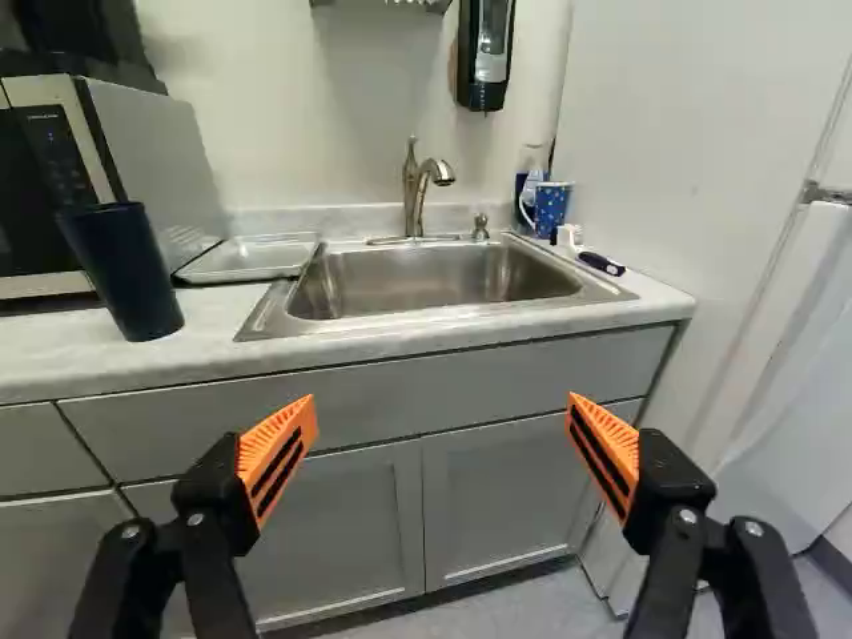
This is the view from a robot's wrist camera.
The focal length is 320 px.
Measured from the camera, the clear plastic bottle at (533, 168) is 0.885 m away.
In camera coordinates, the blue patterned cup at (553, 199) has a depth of 0.831 m.
